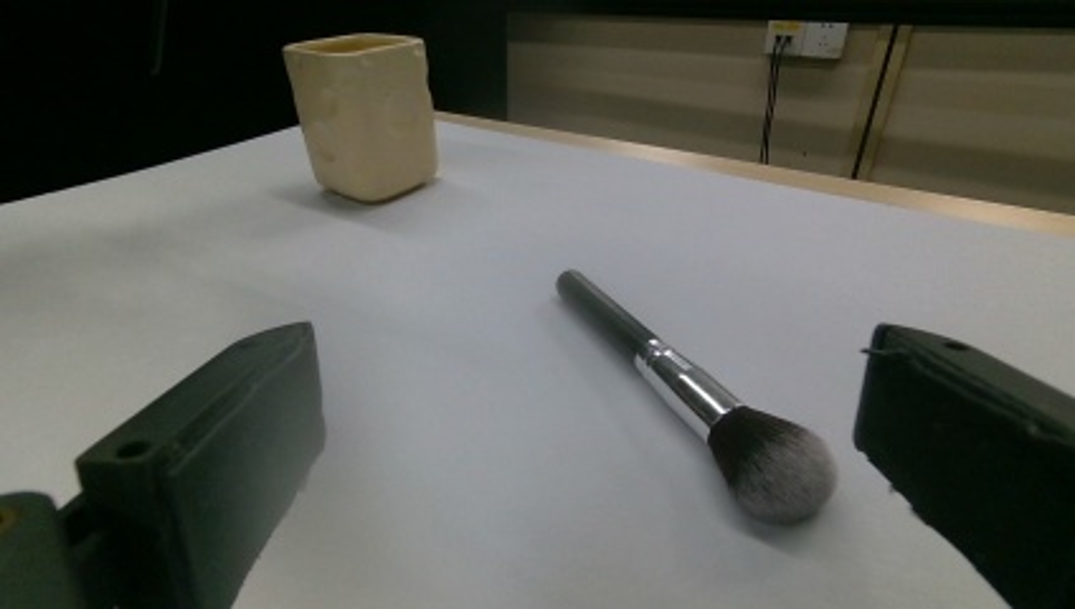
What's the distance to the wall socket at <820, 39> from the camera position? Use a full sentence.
The camera is separated from the wall socket at <820, 39> by 1241 millimetres.
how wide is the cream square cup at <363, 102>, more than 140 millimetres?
No.
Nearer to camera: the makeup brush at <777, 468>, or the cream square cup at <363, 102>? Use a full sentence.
The nearer to the camera, of the makeup brush at <777, 468> and the cream square cup at <363, 102>, is the makeup brush.
